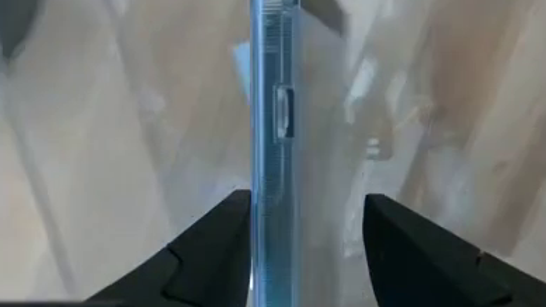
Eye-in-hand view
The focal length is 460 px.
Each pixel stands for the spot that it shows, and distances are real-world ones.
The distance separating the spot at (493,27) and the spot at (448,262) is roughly 18 cm.
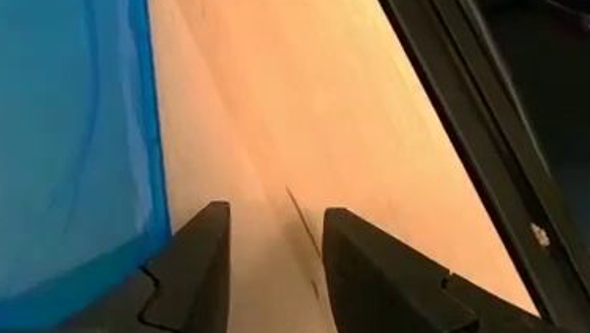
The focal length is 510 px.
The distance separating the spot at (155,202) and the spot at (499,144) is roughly 8 cm.
